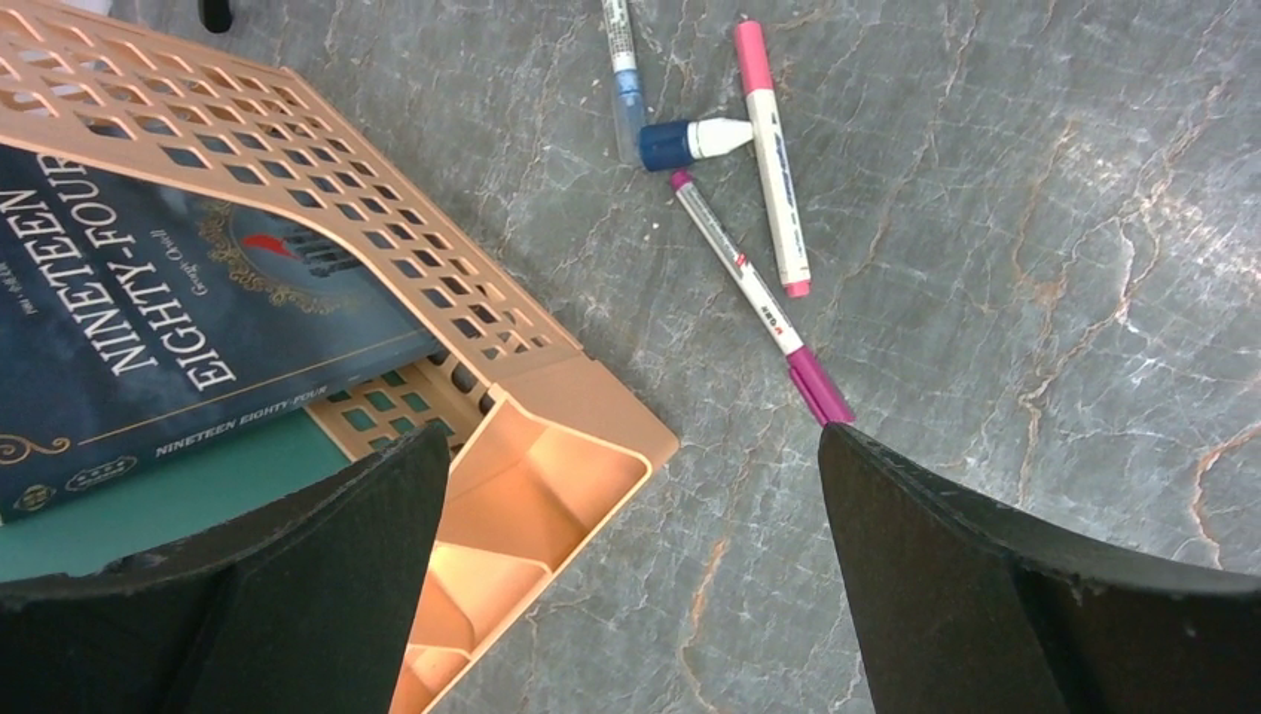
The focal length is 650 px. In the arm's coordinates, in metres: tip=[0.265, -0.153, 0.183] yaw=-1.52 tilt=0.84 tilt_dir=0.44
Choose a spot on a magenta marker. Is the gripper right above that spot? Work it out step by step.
Magenta marker: pixel (808, 372)
Spot straight below the gripper: (776, 357)
Gap right in the image ≈ 0.017 m
Gap up in the image ≈ -0.005 m
Image right, in the arm's axes = (cos(yaw), sin(yaw)) = (cos(-1.52), sin(-1.52)) = (0.051, -0.999)
Image up, in the arm's axes = (-sin(yaw), cos(yaw)) = (0.999, 0.051)
Move = gap right * image right + gap up * image up = 0.017 * (0.051, -0.999) + (-0.005) * (0.999, 0.051) = (-0.004, -0.017) m
Target = tip + move = (0.265, -0.153) + (-0.004, -0.017) = (0.261, -0.170) m
Length of the move = sqrt((-0.004)^2 + (-0.017)^2) = 0.017 m
Lined up (within 0.02 m)? 0.017 < 0.02, so yes
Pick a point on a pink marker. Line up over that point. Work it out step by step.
Pink marker: pixel (750, 43)
Spot straight below the gripper: (776, 357)
Gap right in the image ≈ -0.011 m
Gap up in the image ≈ 0.140 m
Image right, in the arm's axes = (cos(yaw), sin(yaw)) = (cos(-1.52), sin(-1.52)) = (0.051, -0.999)
Image up, in the arm's axes = (-sin(yaw), cos(yaw)) = (0.999, 0.051)
Move = gap right * image right + gap up * image up = -0.011 * (0.051, -0.999) + 0.140 * (0.999, 0.051) = (0.139, 0.018) m
Target = tip + move = (0.265, -0.153) + (0.139, 0.018) = (0.404, -0.135) m
Length of the move = sqrt(0.139^2 + 0.018^2) = 0.140 m
Lined up already (within 0.02 m)? 0.140 >= 0.02, so no
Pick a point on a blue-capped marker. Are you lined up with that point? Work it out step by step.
Blue-capped marker: pixel (675, 142)
Spot straight below the gripper: (776, 357)
Gap right in the image ≈ -0.043 m
Gap up in the image ≈ 0.098 m
Image right, in the arm's axes = (cos(yaw), sin(yaw)) = (cos(-1.52), sin(-1.52)) = (0.051, -0.999)
Image up, in the arm's axes = (-sin(yaw), cos(yaw)) = (0.999, 0.051)
Move = gap right * image right + gap up * image up = -0.043 * (0.051, -0.999) + 0.098 * (0.999, 0.051) = (0.096, 0.048) m
Target = tip + move = (0.265, -0.153) + (0.096, 0.048) = (0.361, -0.105) m
Length of the move = sqrt(0.096^2 + 0.048^2) = 0.107 m
Lined up (within 0.02 m)? 0.107 >= 0.02, so no
